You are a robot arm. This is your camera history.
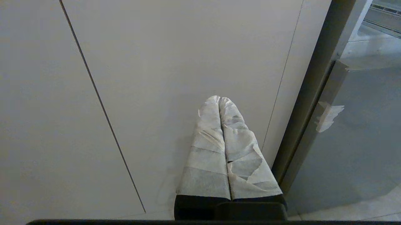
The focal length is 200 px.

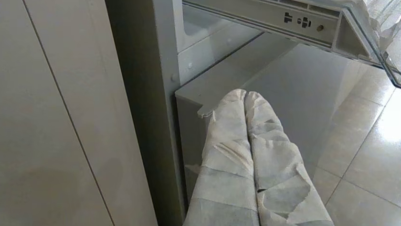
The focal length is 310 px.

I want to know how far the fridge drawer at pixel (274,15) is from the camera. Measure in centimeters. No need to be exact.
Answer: 32 centimetres
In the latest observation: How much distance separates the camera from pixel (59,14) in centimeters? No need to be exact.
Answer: 26 centimetres
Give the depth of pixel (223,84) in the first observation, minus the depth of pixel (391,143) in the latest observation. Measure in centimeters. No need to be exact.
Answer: -87 centimetres
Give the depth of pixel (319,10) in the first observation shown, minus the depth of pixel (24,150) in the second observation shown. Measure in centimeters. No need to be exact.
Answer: 17 centimetres
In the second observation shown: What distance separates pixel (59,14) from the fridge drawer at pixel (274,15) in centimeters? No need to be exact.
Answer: 20 centimetres
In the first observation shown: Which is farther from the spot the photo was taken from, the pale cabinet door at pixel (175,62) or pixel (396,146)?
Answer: Pixel (396,146)
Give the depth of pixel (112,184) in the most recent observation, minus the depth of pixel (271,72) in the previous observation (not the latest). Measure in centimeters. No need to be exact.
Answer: -14 centimetres
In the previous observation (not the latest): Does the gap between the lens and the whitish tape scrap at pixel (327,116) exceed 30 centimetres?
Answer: Yes
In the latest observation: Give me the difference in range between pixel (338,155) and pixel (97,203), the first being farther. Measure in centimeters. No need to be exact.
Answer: 95 centimetres
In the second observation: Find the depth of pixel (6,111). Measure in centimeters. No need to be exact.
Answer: 25 centimetres
